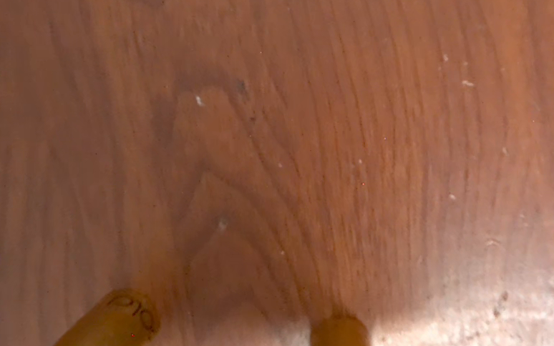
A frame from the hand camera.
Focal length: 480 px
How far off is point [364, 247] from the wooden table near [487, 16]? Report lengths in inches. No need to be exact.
3 in
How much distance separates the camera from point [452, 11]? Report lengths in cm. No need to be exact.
12 cm
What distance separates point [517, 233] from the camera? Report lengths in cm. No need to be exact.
13 cm
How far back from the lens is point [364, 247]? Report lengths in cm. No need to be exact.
14 cm
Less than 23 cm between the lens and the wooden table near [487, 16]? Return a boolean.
true
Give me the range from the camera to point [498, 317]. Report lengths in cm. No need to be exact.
13 cm
